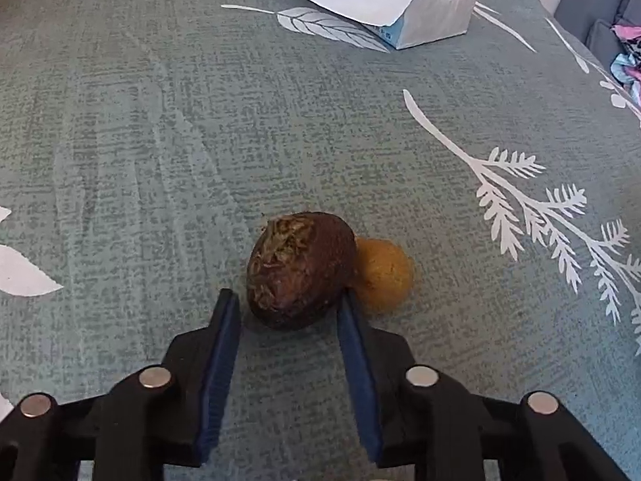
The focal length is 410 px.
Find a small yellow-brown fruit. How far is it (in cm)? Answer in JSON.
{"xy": [382, 283], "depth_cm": 12.4}
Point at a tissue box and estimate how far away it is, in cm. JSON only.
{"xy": [440, 13], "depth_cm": 24.1}
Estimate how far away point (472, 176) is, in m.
0.188
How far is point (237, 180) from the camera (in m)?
0.165
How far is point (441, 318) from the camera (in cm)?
14.1
